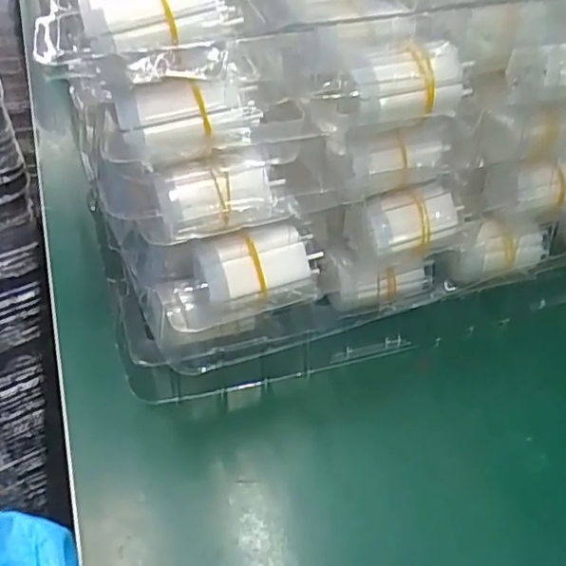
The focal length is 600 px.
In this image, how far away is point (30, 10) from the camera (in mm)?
830

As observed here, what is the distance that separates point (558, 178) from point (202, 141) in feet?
0.726

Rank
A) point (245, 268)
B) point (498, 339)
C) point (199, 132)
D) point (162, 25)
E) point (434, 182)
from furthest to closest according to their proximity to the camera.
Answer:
point (498, 339) → point (434, 182) → point (245, 268) → point (199, 132) → point (162, 25)

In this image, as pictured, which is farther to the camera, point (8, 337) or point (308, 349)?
point (8, 337)

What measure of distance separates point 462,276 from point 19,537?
277mm

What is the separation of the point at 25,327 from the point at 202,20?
507mm

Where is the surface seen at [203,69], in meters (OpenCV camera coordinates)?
(-0.032, -0.085, 0.242)

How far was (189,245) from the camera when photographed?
30.1cm

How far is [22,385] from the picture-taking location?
0.704 metres

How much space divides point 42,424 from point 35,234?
27.4 centimetres

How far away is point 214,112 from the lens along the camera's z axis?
10.65 inches

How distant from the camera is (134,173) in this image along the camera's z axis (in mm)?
275

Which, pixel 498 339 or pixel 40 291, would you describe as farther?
pixel 40 291

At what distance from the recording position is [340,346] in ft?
1.165

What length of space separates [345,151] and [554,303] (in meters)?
0.188

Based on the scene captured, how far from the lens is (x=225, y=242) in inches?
11.94

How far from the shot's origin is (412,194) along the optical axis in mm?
338

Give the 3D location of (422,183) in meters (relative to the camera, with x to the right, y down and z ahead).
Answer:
(0.078, -0.055, 0.338)

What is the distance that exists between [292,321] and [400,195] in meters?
0.093

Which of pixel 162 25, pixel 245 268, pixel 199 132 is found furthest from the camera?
pixel 245 268

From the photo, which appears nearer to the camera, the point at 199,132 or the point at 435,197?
the point at 199,132

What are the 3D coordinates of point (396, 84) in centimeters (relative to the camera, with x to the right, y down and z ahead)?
(5.3, -9.3, 28.3)

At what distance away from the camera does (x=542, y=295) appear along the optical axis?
0.391 m
